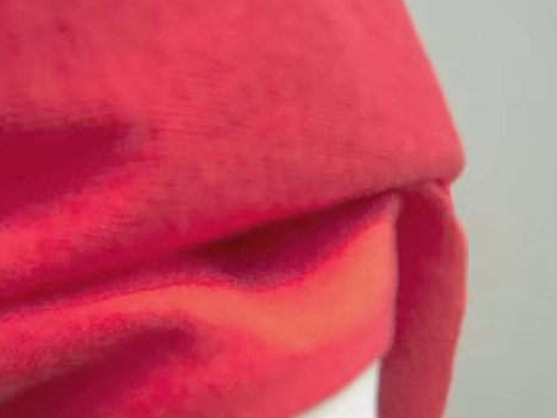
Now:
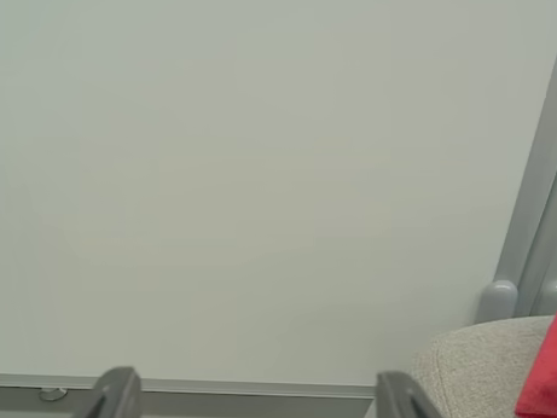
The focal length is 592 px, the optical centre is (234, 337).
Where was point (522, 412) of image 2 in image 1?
out of view
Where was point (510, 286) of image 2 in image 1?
out of view
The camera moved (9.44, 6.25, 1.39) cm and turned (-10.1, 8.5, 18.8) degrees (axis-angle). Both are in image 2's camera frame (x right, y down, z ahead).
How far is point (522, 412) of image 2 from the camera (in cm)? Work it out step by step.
In image 1: out of view, so can't triangulate
Depth ≈ 30.6 cm
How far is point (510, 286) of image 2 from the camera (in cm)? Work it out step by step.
In image 1: out of view, so can't triangulate
Depth ≈ 65.7 cm
